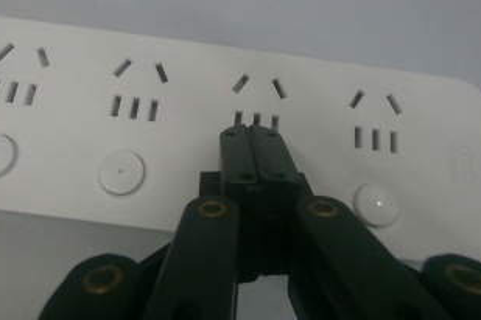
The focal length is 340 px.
> How wide is the round button @ (x=120, y=174), for grasping purposes, in centimeters? Reply in plain English.
The round button @ (x=120, y=174) has a width of 1.4cm.
> Straight-line distance, the round button @ (x=120, y=174) to the white power strip @ (x=67, y=118), in centimeters? Reply in plain English.
Going straight from the round button @ (x=120, y=174) to the white power strip @ (x=67, y=118) covers 2.7cm.
